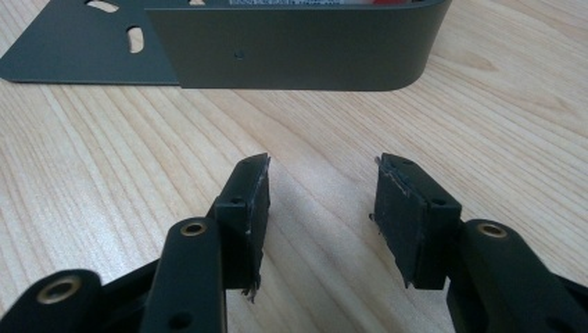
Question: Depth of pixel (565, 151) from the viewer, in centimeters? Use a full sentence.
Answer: Judging by eye, pixel (565, 151) is 12.1 centimeters from the camera.

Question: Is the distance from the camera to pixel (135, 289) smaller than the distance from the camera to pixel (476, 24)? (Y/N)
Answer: Y

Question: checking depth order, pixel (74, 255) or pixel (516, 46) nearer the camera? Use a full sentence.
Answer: Depth-wise, of pixel (74, 255) and pixel (516, 46), the nearer is pixel (74, 255).

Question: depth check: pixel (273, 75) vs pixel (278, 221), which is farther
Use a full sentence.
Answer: For pixel (273, 75) versus pixel (278, 221), the deeper object is pixel (273, 75).

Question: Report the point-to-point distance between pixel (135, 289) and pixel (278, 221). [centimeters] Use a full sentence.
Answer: From pixel (135, 289) to pixel (278, 221) it is 5.4 centimeters.

